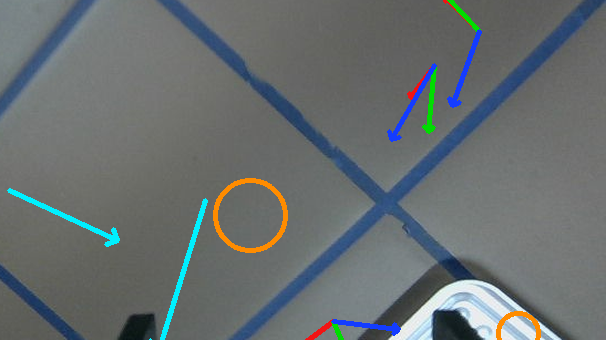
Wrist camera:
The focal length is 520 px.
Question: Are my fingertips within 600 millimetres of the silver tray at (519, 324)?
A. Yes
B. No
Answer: A.

